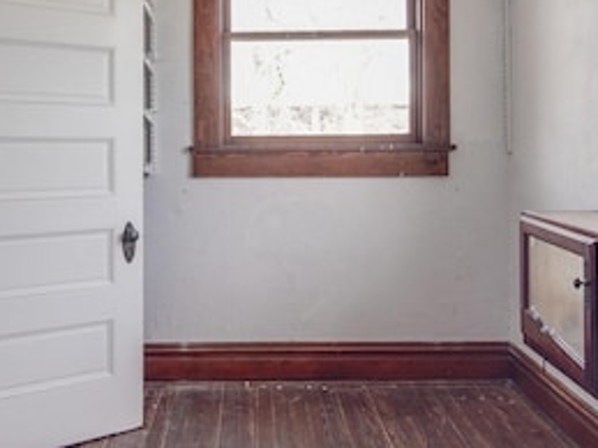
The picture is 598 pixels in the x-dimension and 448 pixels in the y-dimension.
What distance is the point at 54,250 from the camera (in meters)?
2.60

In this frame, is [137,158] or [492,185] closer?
[137,158]

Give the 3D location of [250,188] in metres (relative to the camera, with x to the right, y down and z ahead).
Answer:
(-0.24, -0.19, 3.24)

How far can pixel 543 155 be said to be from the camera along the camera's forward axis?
291 cm

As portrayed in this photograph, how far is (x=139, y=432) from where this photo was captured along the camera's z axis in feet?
9.26

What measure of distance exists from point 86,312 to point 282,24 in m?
1.63

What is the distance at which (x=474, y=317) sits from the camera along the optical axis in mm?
3386

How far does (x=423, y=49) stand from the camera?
3.21 metres

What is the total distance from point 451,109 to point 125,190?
1589 mm

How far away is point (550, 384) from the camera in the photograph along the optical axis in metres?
2.95

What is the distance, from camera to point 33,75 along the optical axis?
97.0 inches

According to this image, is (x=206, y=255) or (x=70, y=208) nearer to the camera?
(x=70, y=208)

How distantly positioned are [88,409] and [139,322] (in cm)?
39

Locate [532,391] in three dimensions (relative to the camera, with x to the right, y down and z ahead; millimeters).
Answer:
(996, 701, 3124)

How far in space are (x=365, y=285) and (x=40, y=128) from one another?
168cm

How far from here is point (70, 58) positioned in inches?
100

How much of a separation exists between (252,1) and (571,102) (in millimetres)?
1526

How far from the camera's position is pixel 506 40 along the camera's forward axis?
10.5ft

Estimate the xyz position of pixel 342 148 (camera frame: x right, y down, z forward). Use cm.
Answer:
(20, -38, 324)

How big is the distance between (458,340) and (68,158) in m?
2.02

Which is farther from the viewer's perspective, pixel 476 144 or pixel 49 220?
pixel 476 144
